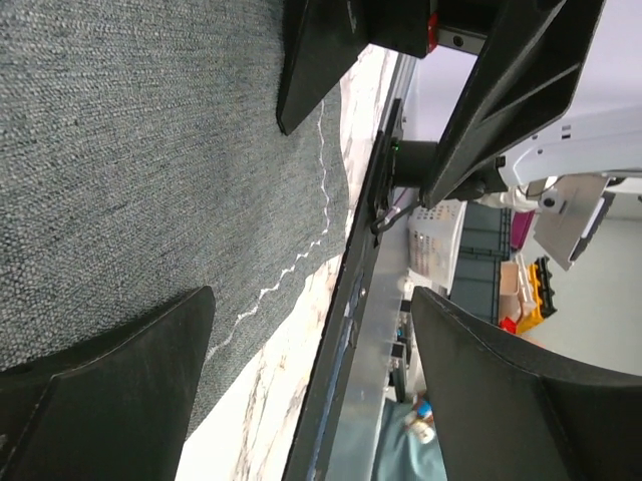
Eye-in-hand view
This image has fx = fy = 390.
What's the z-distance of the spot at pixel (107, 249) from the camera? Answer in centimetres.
The spot at pixel (107, 249) sits about 10.7 cm away.

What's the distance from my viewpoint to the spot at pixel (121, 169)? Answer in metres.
It's roughly 0.110 m from the lens.

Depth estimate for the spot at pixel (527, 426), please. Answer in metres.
Approximately 0.064 m.

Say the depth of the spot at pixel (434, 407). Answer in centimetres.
The depth is 12.0 cm.

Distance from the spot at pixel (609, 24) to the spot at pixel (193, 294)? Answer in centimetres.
74.4 cm or so.

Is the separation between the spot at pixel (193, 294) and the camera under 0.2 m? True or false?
true

